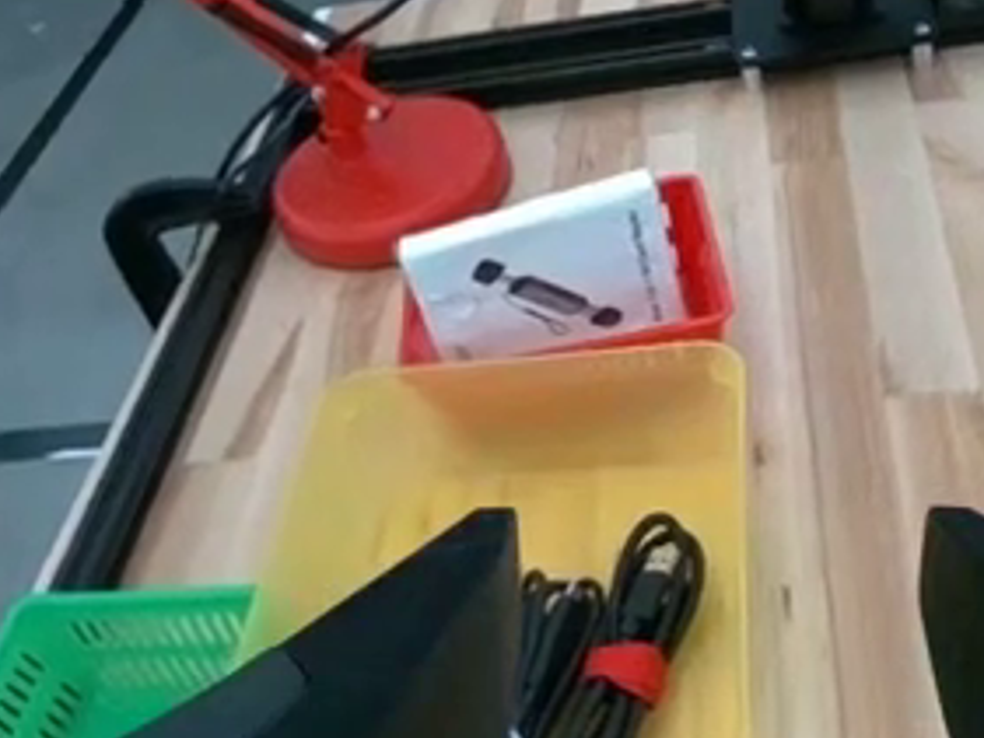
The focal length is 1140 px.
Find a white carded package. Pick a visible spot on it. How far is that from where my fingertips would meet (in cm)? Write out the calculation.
Where the fingertips would meet: pixel (732, 562), depth ~ 11.0 cm
White carded package: pixel (537, 278), depth ~ 51.4 cm
Forward = object depth - fingertip depth = 51.4 - 11.0 = 40.4 cm
Right of the fingertips ~ -5.0 cm
Down from the fingertips ~ -5.8 cm
Total distance = sqrt(forward**2 + right**2 + down**2) = sqrt(40.4**2 + (-5.0)**2 + (-5.8)**2) = 41.1 cm
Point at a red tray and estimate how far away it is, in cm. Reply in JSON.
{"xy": [709, 302], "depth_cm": 53.9}
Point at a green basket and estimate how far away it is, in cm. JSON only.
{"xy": [103, 655], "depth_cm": 46.9}
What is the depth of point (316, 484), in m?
0.476
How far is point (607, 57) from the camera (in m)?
0.769
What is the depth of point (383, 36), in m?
0.866
